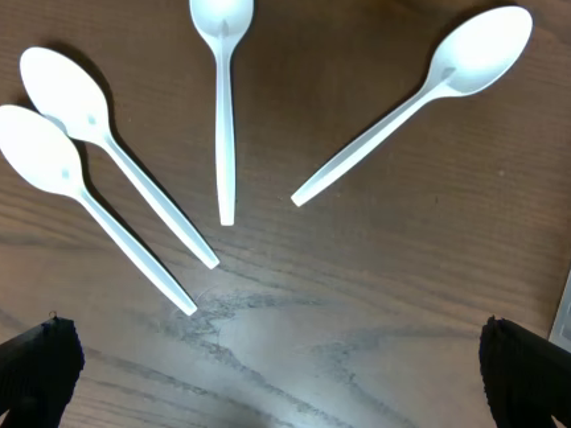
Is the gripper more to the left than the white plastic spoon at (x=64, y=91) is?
No.
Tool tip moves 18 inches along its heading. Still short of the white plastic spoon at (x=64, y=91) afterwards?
No.
